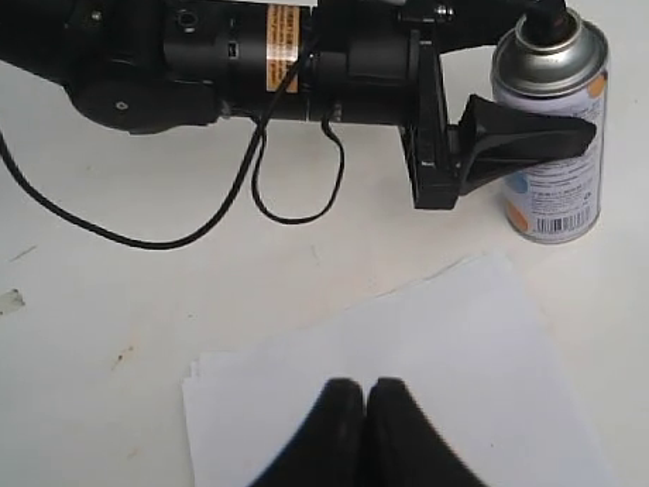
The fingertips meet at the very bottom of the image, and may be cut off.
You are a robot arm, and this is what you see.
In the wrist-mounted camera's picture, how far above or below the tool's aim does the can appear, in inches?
1.7 up
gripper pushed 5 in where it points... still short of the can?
Yes
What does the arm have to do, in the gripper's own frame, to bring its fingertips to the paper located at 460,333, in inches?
2.6 right / 4.3 down / 11.1 forward
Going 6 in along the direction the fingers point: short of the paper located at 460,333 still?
Yes
